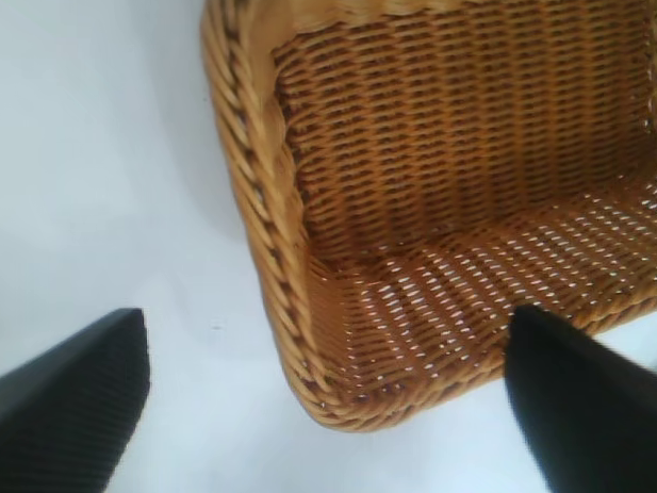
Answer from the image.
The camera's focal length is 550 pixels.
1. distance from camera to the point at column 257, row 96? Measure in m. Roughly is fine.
0.17 m
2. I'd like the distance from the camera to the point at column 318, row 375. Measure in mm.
205 mm
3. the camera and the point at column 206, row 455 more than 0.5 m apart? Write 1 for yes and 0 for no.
0
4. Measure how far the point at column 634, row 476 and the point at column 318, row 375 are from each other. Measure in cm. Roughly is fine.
14 cm
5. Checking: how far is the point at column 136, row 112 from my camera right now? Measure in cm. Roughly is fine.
25 cm
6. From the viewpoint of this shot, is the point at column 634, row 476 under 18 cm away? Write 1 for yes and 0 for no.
1
